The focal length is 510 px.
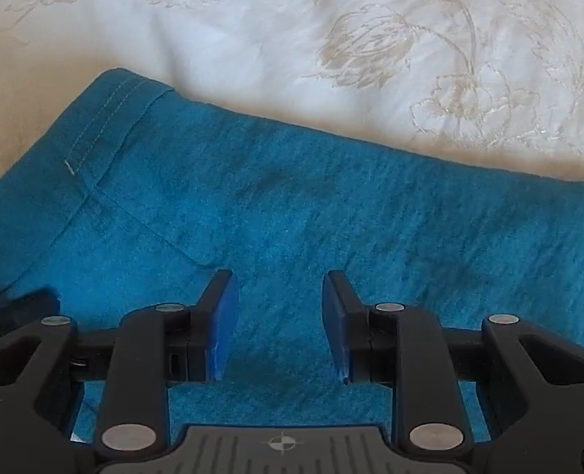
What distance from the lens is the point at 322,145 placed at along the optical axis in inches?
10.12

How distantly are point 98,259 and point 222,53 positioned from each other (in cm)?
14.5

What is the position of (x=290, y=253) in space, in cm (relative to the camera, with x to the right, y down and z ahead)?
(0.0, 0.8, 24.5)

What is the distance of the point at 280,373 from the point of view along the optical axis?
23.8cm

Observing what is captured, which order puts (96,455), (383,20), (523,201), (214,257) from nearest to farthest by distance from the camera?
(96,455) < (523,201) < (214,257) < (383,20)

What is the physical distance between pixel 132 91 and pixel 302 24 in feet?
0.363

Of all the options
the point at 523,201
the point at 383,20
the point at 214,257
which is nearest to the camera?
the point at 523,201

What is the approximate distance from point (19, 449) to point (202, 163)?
8.30 inches

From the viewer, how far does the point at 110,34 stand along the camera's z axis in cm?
31.5

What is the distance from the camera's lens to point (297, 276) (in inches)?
9.60

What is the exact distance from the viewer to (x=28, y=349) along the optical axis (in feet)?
0.272

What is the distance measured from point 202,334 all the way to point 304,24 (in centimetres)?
24.5

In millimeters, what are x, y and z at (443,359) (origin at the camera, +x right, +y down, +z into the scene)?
(24, 20, 81)

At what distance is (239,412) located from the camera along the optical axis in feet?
0.762

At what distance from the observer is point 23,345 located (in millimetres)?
82

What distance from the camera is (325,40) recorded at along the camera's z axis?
0.949ft

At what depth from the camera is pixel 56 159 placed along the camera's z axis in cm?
25.4

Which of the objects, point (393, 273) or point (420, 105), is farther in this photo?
point (420, 105)

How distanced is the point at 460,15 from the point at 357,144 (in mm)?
108

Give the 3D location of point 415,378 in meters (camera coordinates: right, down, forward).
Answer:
(0.019, 0.022, 0.076)

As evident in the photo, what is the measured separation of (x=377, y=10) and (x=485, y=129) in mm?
98

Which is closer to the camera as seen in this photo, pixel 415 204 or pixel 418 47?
pixel 415 204
